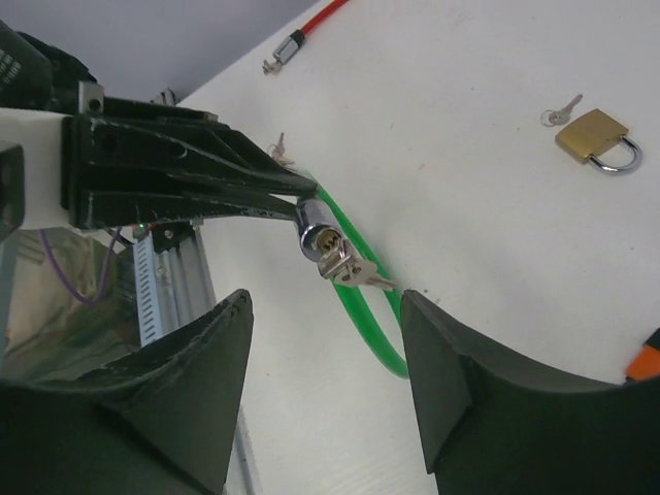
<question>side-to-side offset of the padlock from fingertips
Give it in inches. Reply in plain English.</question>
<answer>The left/right gap between the gripper fingers and the padlock measures 10.0 inches to the right.</answer>
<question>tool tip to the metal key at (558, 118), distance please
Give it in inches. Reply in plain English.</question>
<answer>The metal key at (558, 118) sits 15.6 inches from the gripper's fingertips.</answer>
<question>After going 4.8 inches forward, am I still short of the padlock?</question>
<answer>yes</answer>
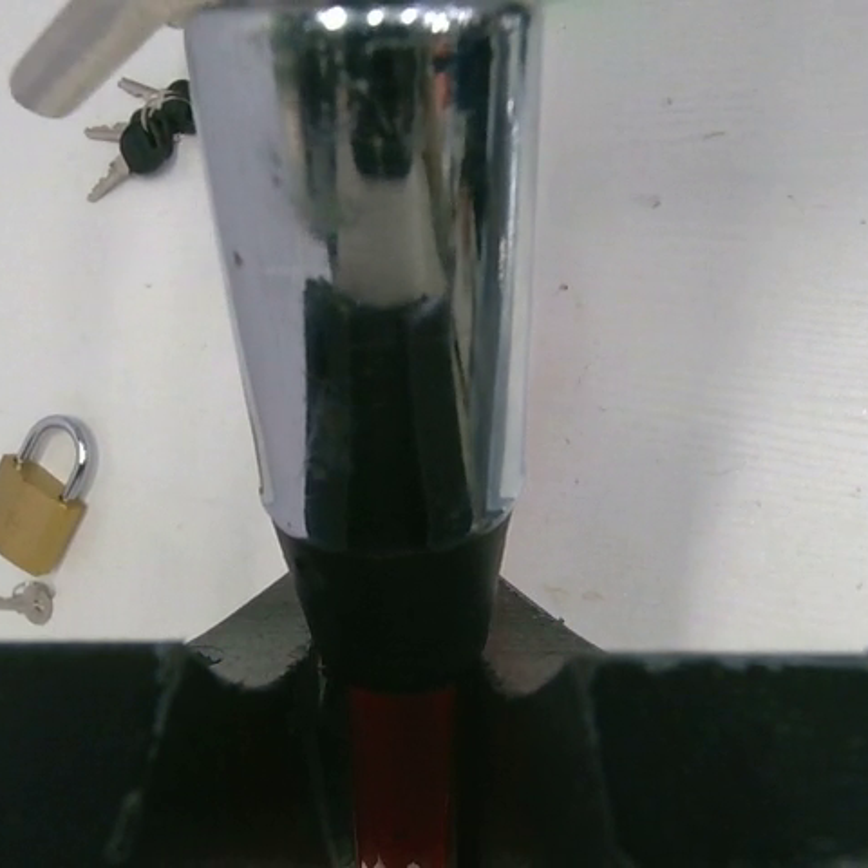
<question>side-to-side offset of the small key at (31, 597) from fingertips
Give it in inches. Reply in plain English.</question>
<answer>The left/right gap between the gripper fingers and the small key at (31, 597) measures 7.2 inches to the left.</answer>
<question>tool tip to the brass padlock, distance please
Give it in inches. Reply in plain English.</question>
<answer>The brass padlock sits 9.8 inches from the gripper's fingertips.</answer>
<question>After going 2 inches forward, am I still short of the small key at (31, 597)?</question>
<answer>yes</answer>
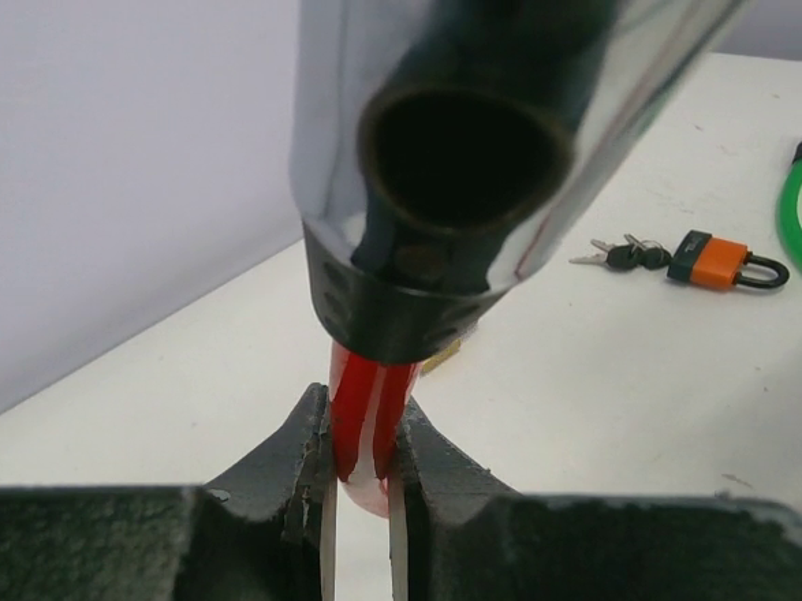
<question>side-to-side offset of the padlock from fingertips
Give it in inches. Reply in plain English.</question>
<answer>The left/right gap between the gripper fingers and the padlock measures 10.0 inches to the right.</answer>
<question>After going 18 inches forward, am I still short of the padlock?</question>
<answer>no</answer>
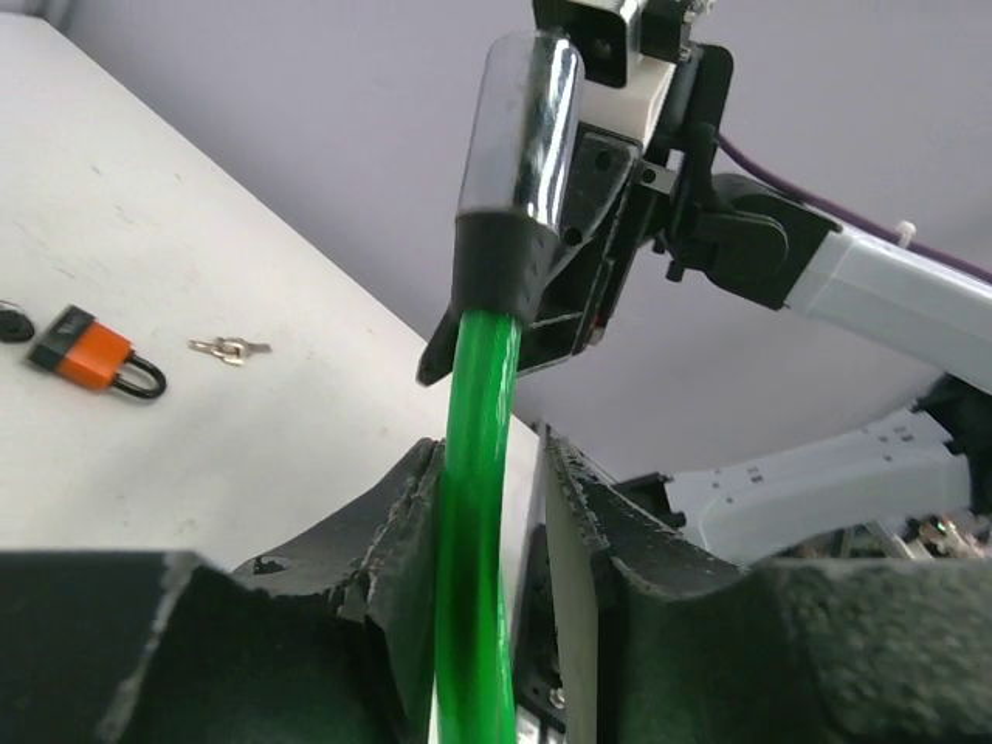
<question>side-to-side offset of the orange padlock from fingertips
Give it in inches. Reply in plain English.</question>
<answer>The left/right gap between the gripper fingers and the orange padlock measures 9.7 inches to the left.</answer>
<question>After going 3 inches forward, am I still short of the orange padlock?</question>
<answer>yes</answer>
